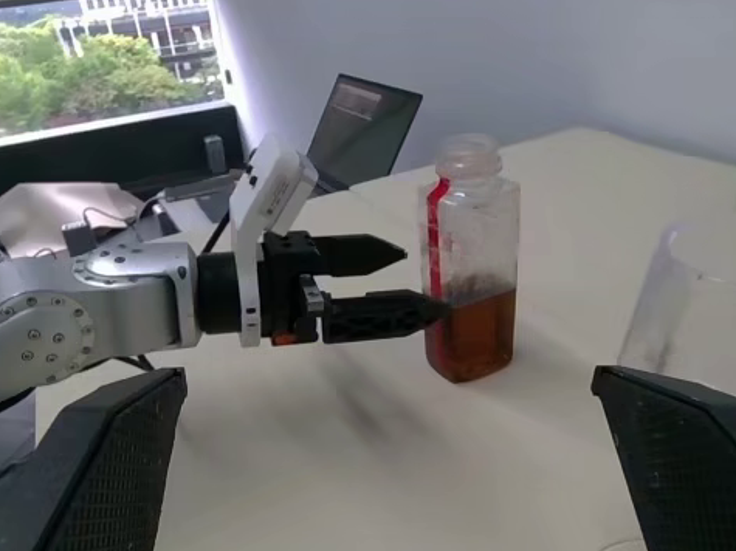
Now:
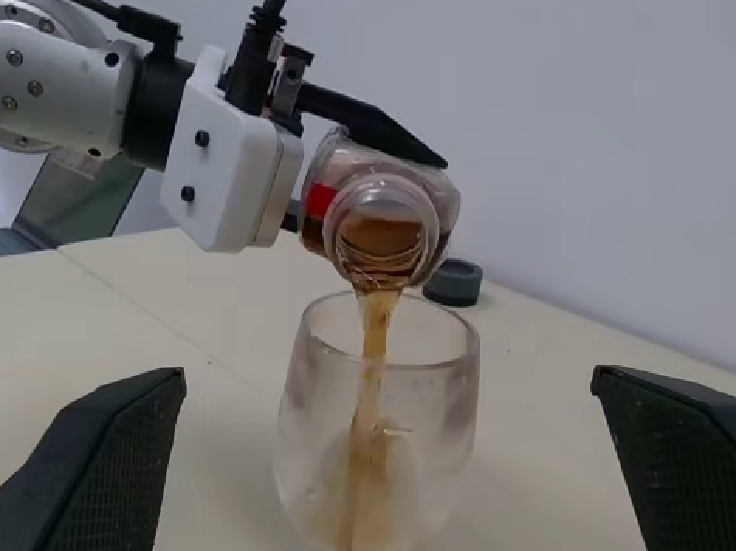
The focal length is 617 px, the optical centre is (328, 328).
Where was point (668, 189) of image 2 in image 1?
out of view
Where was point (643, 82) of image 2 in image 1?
out of view
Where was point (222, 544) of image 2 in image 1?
[534, 463]
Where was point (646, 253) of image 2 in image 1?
out of view
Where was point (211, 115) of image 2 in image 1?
moved
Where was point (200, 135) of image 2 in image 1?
moved
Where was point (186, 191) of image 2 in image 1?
moved
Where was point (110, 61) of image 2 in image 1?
moved
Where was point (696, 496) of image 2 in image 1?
on the gripper
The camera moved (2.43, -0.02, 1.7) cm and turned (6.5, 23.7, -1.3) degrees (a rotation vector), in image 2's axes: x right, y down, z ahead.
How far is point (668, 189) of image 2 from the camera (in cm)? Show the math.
In image 1: out of view, so can't triangulate
Estimated depth ≈ 57.6 cm
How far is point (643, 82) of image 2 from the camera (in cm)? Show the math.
In image 1: out of view, so can't triangulate
Estimated depth ≈ 56.6 cm
